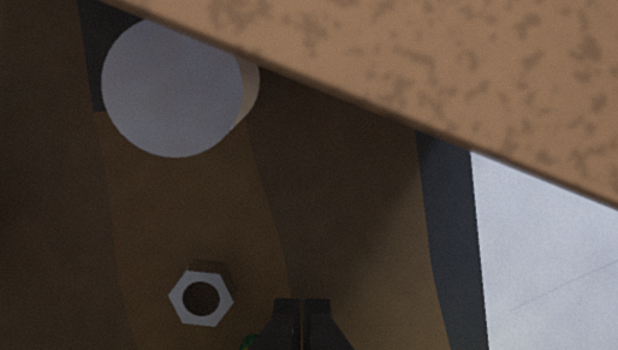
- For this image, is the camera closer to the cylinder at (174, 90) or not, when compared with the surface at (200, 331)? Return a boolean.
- true
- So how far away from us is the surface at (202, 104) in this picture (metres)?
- about 0.103 m
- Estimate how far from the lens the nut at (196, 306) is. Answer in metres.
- about 0.149 m
